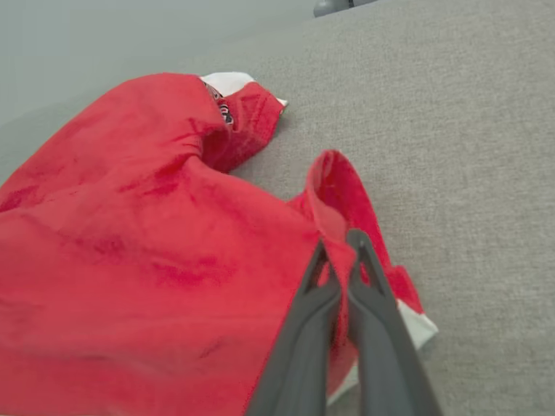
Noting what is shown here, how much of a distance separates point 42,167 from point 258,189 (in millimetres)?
190

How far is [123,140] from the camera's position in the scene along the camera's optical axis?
241mm

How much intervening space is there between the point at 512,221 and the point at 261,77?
0.23 meters

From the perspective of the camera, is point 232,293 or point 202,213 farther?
point 202,213

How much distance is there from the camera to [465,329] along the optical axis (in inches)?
5.40

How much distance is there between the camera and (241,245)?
0.17 m

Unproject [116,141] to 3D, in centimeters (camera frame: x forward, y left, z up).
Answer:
(24.4, 9.8, 4.1)

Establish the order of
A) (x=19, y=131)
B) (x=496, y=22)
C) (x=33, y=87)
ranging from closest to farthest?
1. (x=496, y=22)
2. (x=19, y=131)
3. (x=33, y=87)

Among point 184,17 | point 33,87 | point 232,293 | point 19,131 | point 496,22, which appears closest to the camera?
point 232,293

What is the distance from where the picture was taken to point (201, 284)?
6.89 inches

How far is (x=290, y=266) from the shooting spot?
155 mm

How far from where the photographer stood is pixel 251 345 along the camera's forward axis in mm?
146

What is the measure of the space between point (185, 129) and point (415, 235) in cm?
13.9

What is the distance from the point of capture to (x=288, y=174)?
0.23m

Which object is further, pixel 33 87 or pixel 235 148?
pixel 33 87

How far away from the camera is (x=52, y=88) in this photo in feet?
2.97

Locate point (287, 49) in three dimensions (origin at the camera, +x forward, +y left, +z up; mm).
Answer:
(328, -9, 143)

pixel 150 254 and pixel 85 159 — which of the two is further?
pixel 85 159

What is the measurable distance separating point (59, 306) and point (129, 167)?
7.9cm

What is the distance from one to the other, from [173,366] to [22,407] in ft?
0.30

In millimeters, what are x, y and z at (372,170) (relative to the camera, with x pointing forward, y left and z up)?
(200, -54, 22)

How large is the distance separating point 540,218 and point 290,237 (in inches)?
4.53

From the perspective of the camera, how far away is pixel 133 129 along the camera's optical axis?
24.0cm
